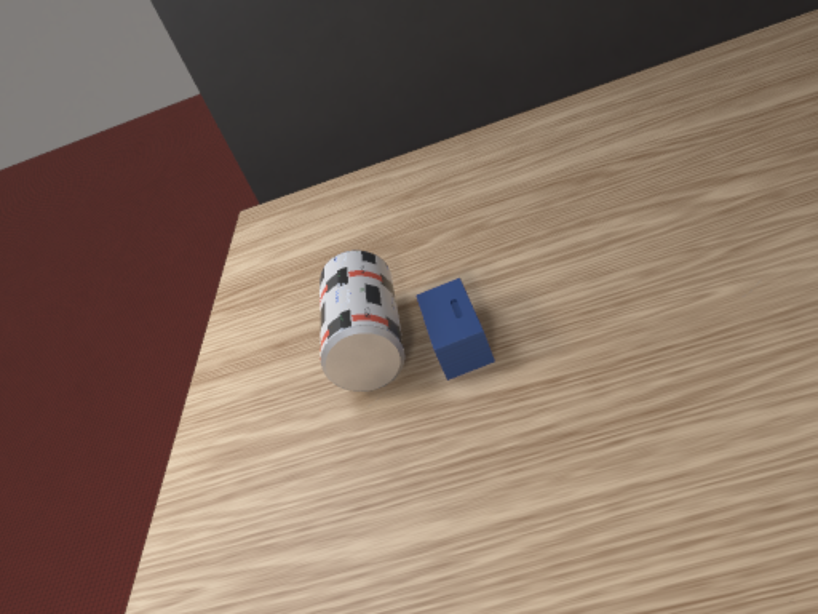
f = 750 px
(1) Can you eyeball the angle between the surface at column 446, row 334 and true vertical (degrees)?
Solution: 89
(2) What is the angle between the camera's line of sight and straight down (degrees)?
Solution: 56
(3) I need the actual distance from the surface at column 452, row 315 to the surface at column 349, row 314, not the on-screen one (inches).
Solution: 3
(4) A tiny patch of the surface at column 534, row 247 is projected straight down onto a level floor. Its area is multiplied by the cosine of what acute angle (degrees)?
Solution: 0
